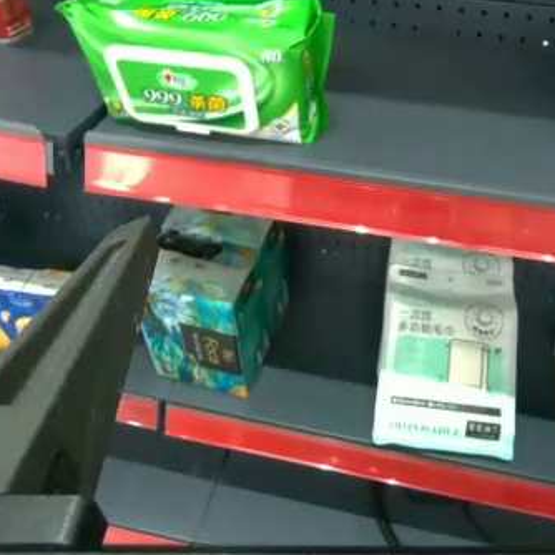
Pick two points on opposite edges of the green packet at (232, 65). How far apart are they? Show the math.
True size: about 17.5 cm
Edge pixels: (88, 59), (326, 69)
Size in the image = sqrt((326 - 88)^2 + (69 - 59)^2) = 238 px
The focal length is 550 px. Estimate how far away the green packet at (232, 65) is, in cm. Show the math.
Depth = focal length * true size / size in the image = 550 * 17.5 / 238 = 40.4 cm
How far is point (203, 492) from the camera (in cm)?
92.3
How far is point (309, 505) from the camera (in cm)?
92.0
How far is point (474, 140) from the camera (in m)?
0.461
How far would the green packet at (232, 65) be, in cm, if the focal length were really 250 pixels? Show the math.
Depth = focal length * true size / size in the image = 250 * 17.5 / 238 = 18.4 cm
